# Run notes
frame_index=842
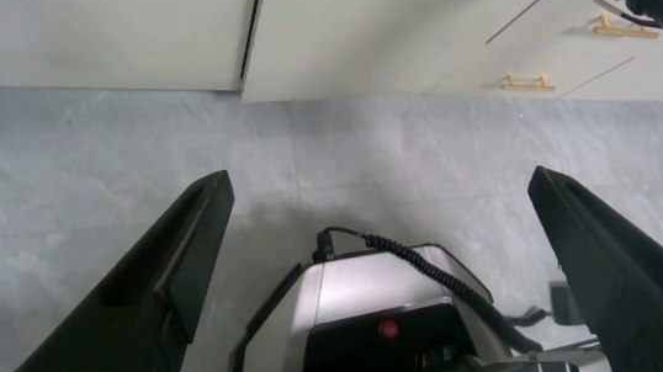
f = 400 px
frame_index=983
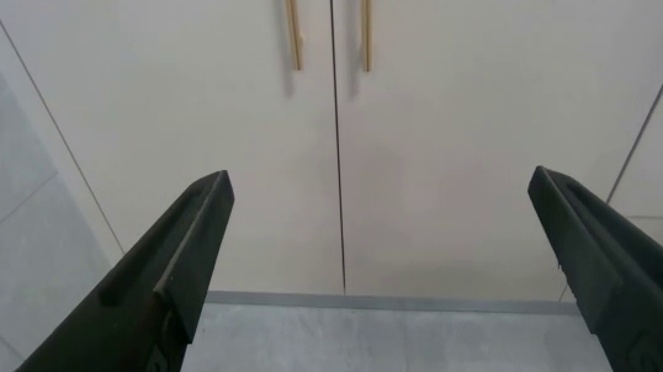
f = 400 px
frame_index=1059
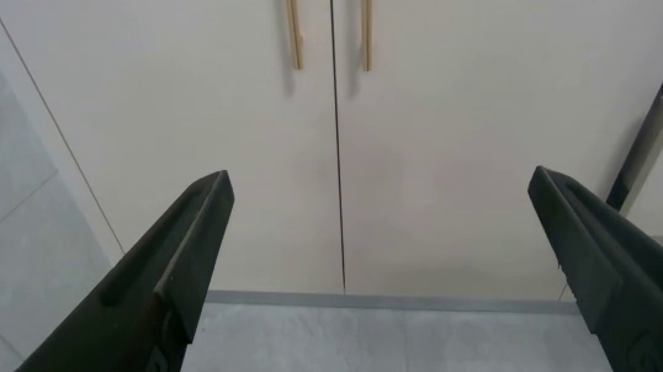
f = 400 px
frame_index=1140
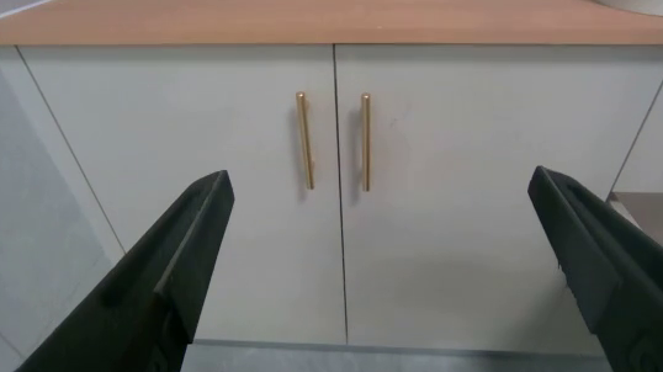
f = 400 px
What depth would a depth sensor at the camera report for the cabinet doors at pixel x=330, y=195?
That's 62.1 cm.
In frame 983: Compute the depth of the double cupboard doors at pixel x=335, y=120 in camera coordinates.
I'd say 54.6 cm.
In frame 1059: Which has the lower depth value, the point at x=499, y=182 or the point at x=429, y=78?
The point at x=429, y=78 is closest.
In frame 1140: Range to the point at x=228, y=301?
The camera is 80.5 cm from the point at x=228, y=301.
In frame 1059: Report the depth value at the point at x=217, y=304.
Depth: 88.4 cm.
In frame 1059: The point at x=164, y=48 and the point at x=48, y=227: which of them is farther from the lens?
The point at x=48, y=227 is the farther one.
